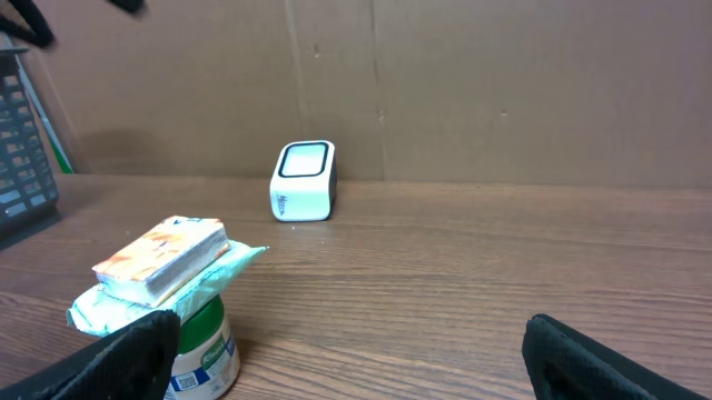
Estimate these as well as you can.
How far is the teal packet laterally from where the fingertips are?
(a) right by 6.4 inches
(b) left by 6.4 inches
b

Forward distance along the tool axis, fingertips to the teal packet?
(a) 8.8 inches
(b) 18.5 inches
(c) 2.0 inches
(d) 4.2 inches
d

